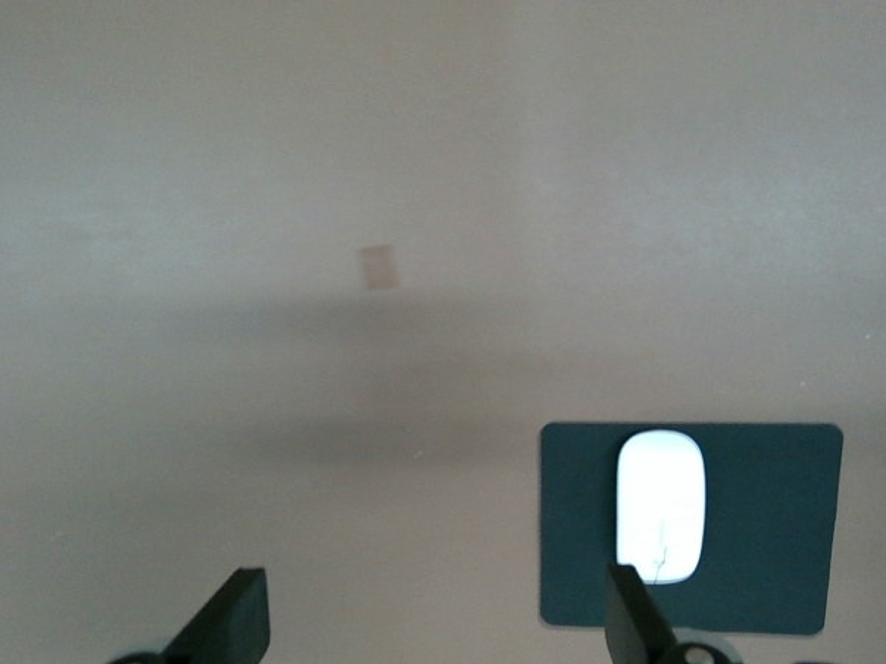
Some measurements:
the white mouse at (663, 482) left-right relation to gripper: Right.
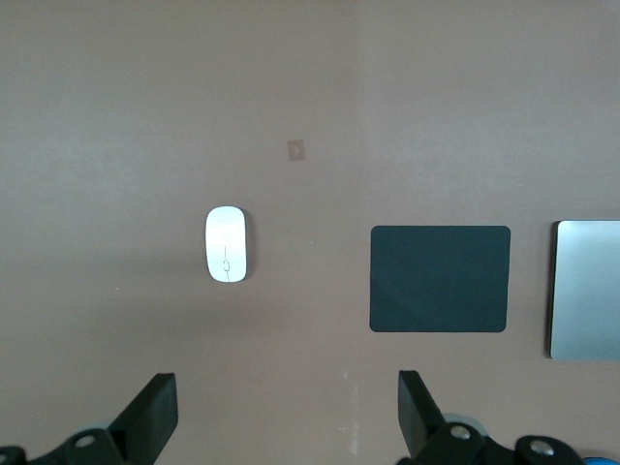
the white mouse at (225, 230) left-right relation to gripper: Left.
